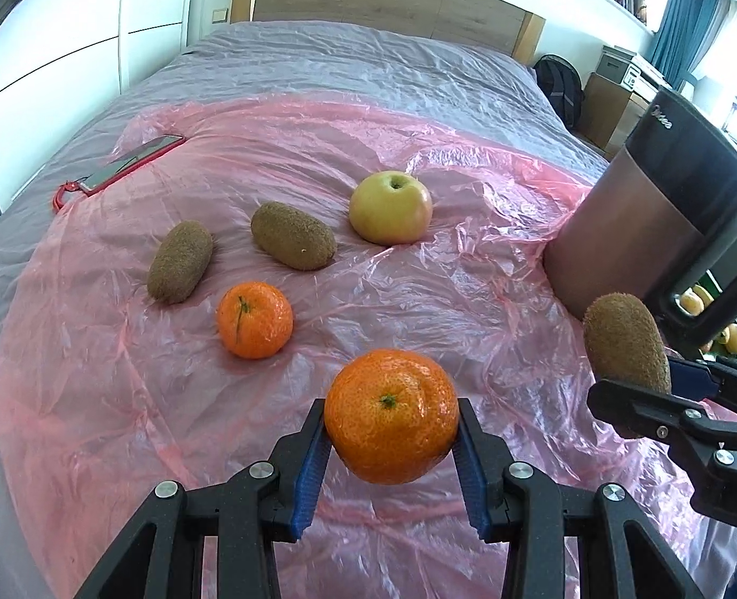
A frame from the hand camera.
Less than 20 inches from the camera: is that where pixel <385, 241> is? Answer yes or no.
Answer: yes
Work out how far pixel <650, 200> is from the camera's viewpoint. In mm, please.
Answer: 176 millimetres or so.
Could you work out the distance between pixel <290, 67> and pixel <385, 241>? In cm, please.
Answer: ~72.4 centimetres
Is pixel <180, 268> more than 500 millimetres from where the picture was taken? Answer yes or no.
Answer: no
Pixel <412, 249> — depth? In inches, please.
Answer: Its depth is about 10.5 inches.
